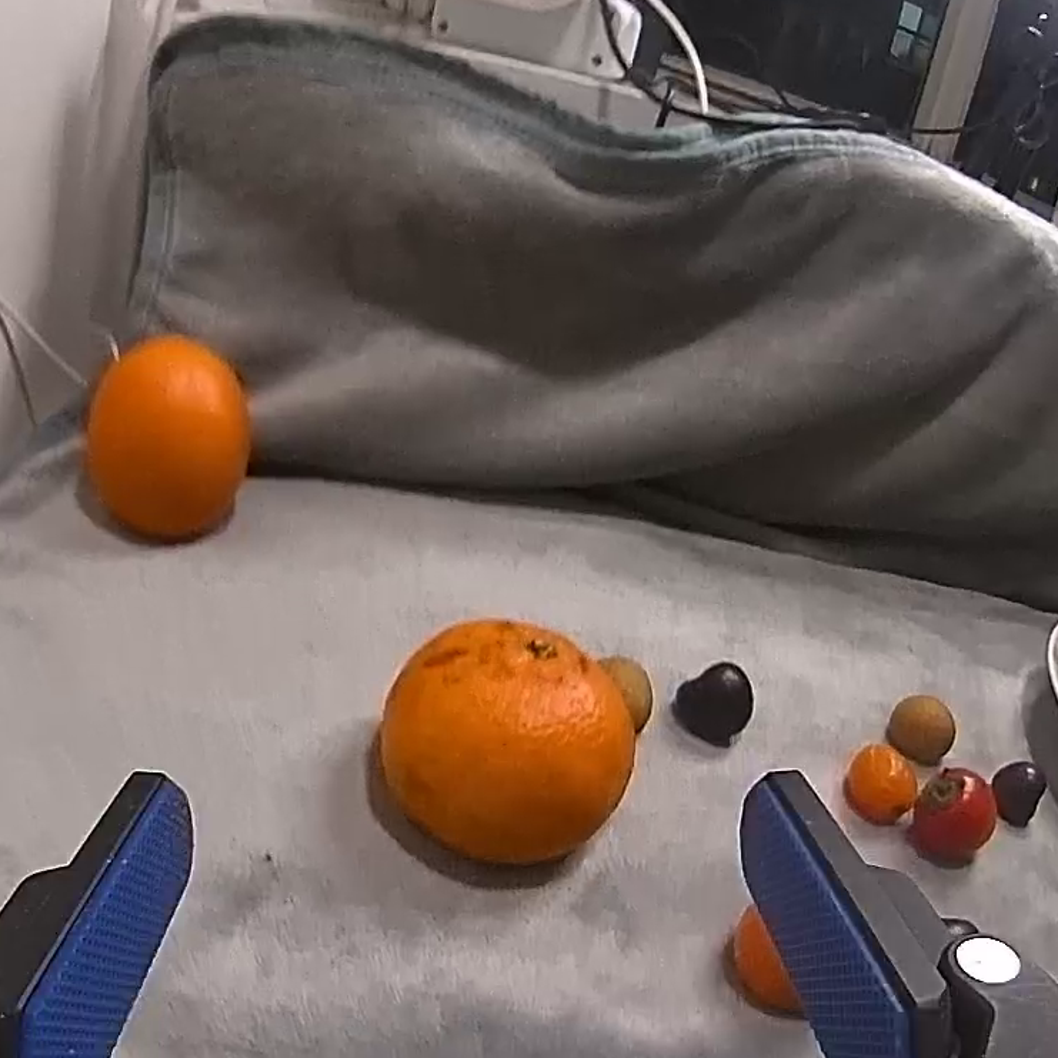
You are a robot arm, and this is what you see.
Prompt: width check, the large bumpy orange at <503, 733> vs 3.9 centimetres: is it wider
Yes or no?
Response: yes

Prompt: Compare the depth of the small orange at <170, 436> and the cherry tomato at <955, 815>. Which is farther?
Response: small orange

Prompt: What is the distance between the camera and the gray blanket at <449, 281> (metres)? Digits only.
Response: 0.362

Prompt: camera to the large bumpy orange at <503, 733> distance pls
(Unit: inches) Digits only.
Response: 8.6

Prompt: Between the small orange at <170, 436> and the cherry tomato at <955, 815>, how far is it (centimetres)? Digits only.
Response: 30.5

